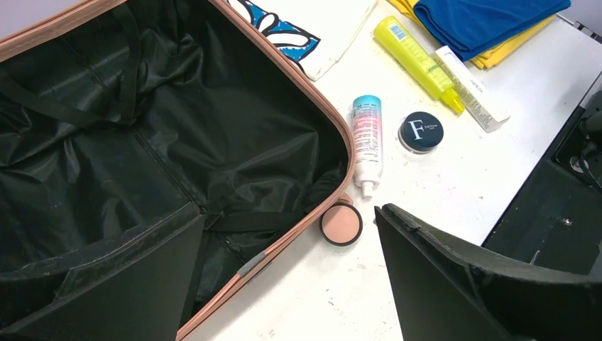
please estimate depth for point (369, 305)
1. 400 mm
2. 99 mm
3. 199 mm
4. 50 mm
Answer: 1
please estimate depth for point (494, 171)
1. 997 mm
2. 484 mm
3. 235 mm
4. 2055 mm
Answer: 2
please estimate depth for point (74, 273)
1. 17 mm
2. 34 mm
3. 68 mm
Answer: 3
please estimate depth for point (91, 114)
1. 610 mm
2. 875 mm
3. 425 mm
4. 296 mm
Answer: 3
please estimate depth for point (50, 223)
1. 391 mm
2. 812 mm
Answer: 1
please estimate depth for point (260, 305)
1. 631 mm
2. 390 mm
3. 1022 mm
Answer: 2
